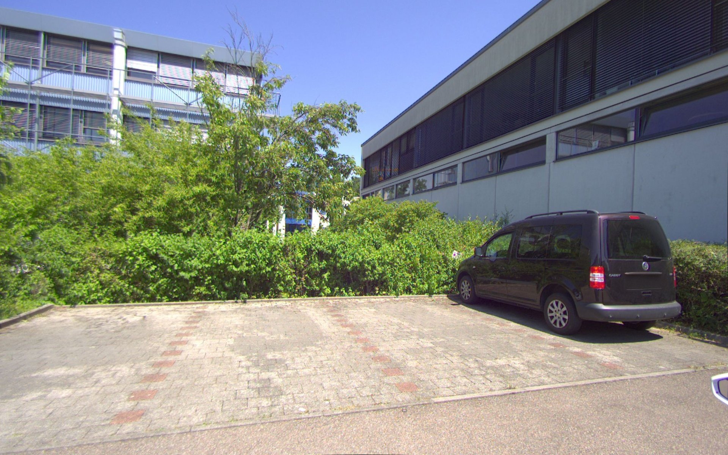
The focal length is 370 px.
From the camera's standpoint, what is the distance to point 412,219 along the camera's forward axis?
16.0m

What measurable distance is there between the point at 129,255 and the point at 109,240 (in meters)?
0.58

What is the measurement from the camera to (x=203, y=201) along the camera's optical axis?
849 centimetres

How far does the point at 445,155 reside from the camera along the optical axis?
62.4 ft

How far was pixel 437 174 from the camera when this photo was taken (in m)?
20.8

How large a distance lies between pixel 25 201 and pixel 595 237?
1094 centimetres

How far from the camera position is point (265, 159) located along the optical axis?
8671 mm

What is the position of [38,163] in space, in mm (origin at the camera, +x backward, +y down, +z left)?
(-8609, -1473, 7566)

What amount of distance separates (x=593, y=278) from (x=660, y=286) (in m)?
0.99

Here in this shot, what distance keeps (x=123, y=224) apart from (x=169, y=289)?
1610 mm

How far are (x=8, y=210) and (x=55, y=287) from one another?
7.06 ft

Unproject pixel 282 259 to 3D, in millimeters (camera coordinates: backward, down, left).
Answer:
(-8304, 617, 1879)

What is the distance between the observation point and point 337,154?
11.8 metres

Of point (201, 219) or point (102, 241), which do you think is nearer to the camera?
point (102, 241)

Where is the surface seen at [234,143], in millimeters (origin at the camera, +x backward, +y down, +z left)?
(-8202, -1836, 2895)

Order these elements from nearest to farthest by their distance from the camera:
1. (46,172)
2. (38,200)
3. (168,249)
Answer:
1. (168,249)
2. (38,200)
3. (46,172)

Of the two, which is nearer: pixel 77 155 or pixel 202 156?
pixel 77 155

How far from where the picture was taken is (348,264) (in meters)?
8.43

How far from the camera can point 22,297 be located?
6.79 m

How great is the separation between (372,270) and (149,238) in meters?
4.69

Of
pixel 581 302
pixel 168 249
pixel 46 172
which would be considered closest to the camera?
pixel 581 302

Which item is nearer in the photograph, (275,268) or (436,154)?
(275,268)

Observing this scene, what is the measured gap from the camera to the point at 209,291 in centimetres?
806
